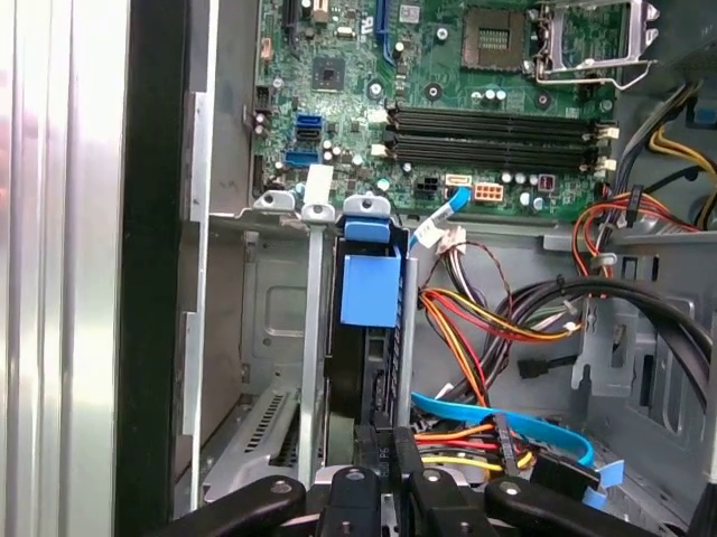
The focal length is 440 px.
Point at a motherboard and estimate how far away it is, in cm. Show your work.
Location: (417, 95)
Endpoints: (254, 98), (611, 113)
Size in pixels = √((611 - 254)² + (113 - 98)²) = 357 px
Real size ≈ 24.5 cm
Depth = focal length · real size / size in pixels = 440 · 24.5 / 357 = 30.2 cm
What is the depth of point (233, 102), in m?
0.265
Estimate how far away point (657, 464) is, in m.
0.245
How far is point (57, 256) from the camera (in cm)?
32.3
